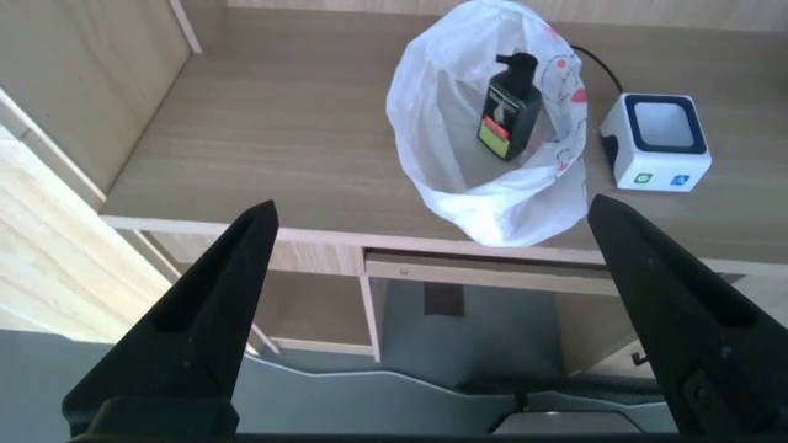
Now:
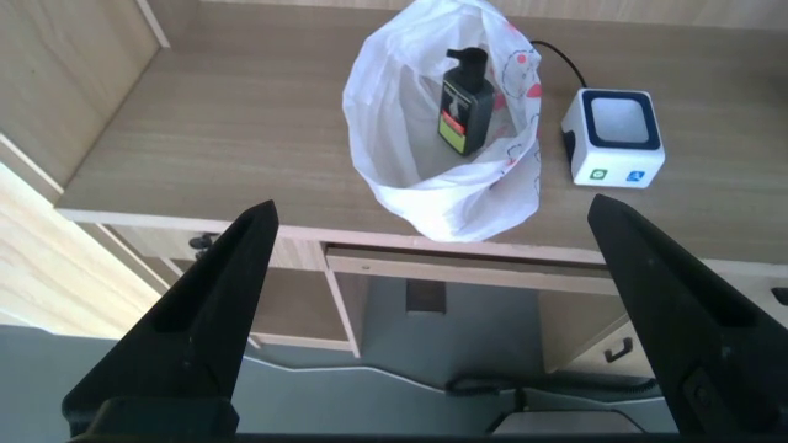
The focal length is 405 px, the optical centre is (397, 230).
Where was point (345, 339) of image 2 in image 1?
[368, 343]
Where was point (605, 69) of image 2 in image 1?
[637, 73]
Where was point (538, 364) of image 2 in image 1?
[558, 367]
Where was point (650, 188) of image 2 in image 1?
[694, 192]
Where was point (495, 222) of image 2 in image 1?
[545, 226]
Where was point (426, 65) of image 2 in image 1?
[462, 70]
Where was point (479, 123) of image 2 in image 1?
[524, 128]
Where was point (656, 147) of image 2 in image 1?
[703, 151]
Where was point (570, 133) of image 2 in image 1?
[612, 137]
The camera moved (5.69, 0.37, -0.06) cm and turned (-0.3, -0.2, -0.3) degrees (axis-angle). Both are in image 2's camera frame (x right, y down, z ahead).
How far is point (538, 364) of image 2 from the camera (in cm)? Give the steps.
In image 1: (558, 367)
Lens distortion: small
Corrected for the turn = (558, 367) rotated by (0.3, 0.2, 0.3) degrees = (559, 366)
Disparity in x = 559 - 538 = 21 px
Pixels from centre = 559 - 397 = 162 px
Depth = (focal length · move right - pixels from centre · move ahead) / disparity = (405 · 5.69 - 162 · (-0.06)) / 21 = (2304.45 - (-9.72)) / 21 = 2314.17 / 21 = 110.2 cm
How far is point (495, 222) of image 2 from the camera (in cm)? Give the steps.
In image 1: (545, 226)
Lens distortion: small
Corrected for the turn = (545, 226) rotated by (0.3, 0.2, 0.3) degrees = (547, 225)
Disparity in x = 547 - 495 = 52 px
Pixels from centre = 547 - 397 = 150 px
Depth = (focal length · move right - pixels from centre · move ahead) / disparity = (405 · 5.69 - 150 · (-0.06)) / 52 = (2304.45 - (-9)) / 52 = 2313.45 / 52 = 44.5 cm
